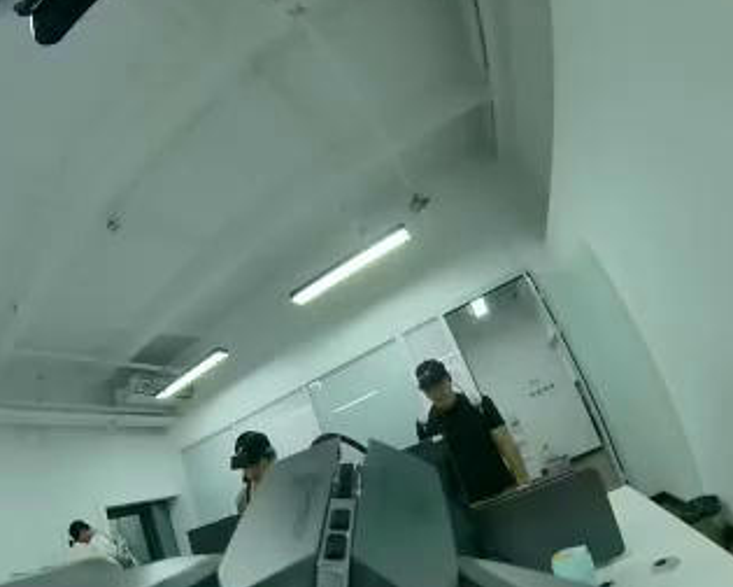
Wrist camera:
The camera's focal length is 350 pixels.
Is it the spot at pixel column 143, row 194 or the spot at pixel column 459, row 208 that's closer to the camera? the spot at pixel column 143, row 194
Is the distance from the camera to the spot at pixel column 422, row 315 greater than the distance to the spot at pixel column 568, row 94? yes
What is the true 3D distance from the spot at pixel column 422, row 315 to the spot at pixel column 161, row 446, in metres? No need to be exact. approx. 4.3 m
Find the depth of the spot at pixel column 161, row 446. Use metres. No need to be exact. approx. 4.4 m
Of the spot at pixel column 105, row 429 and the spot at pixel column 587, row 189, which lies nearer to the camera? the spot at pixel column 587, row 189
The spot at pixel column 459, row 208 to the spot at pixel column 568, row 94, how far, in metres? No need to be exact. approx. 2.1 m
